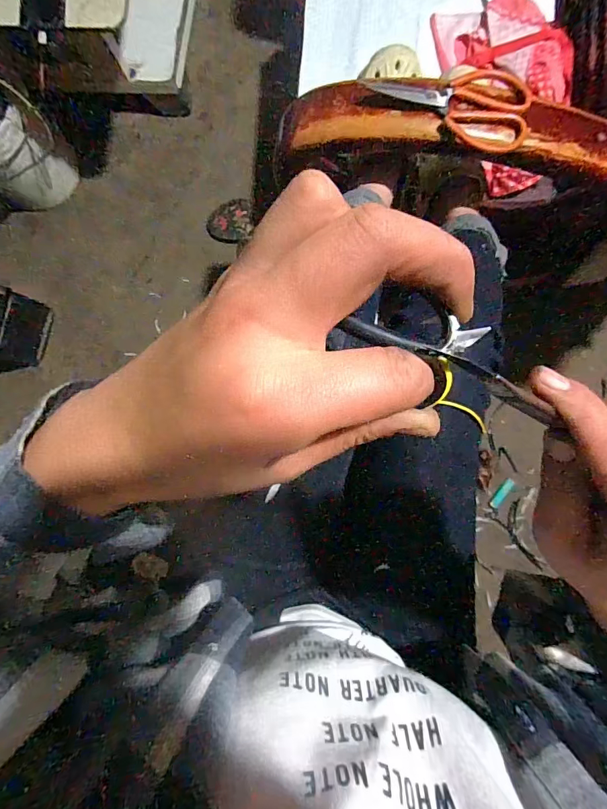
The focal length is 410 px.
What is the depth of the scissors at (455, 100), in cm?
47.4
